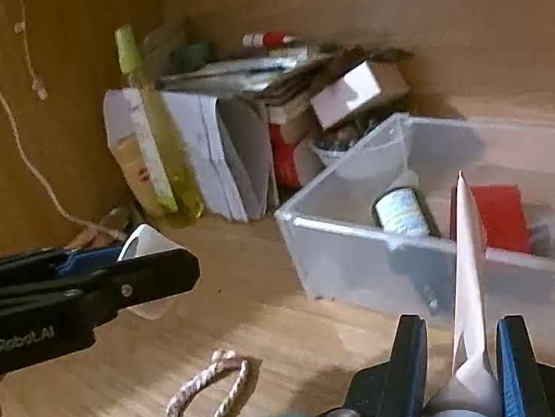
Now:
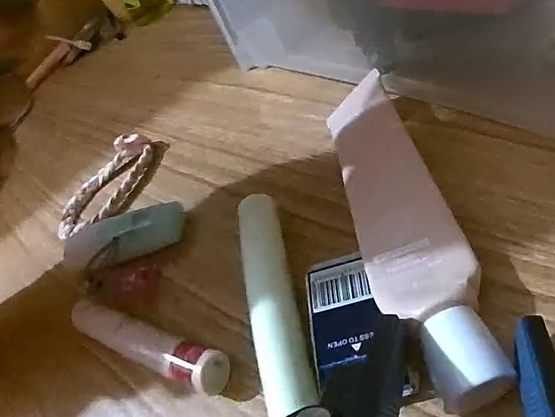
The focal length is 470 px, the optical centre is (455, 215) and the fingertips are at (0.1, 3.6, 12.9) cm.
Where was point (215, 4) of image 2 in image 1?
[289, 246]
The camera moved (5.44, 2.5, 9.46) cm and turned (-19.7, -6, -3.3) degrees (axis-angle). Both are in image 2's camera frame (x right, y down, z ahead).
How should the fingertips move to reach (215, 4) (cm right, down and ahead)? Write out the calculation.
Match in image 1: (289, 246)
Lens distortion: too large to triangulate
Depth ≈ 21.0 cm
Right of the camera ≈ -12.9 cm
Down from the camera ≈ -11.3 cm
Offset = (right, down, depth) − fingertips = (-12.9, -11.3, 21.0) − (0.1, 3.6, 12.9) = (-13.0, -14.9, 8.1) cm
If I closed now, would that point be between the fingertips? no
